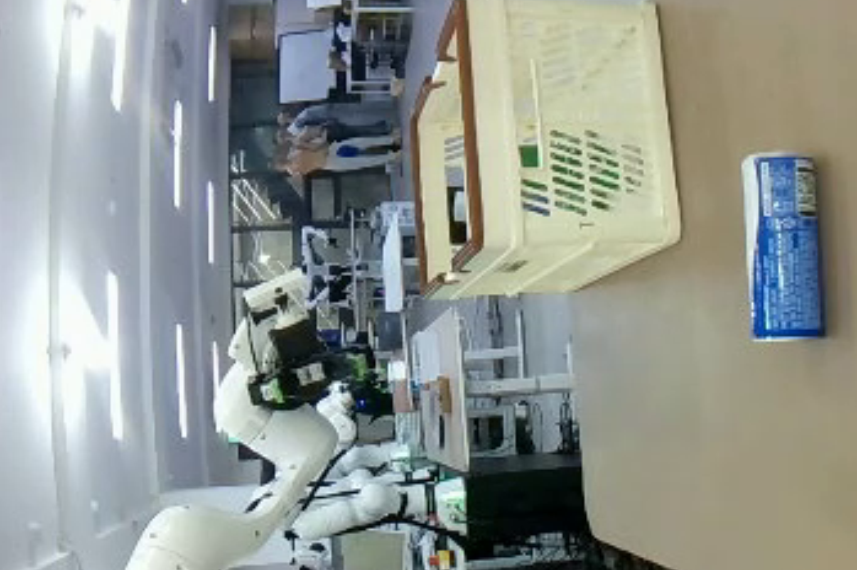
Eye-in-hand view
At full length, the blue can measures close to 13.2cm.
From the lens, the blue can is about 59.4cm away.
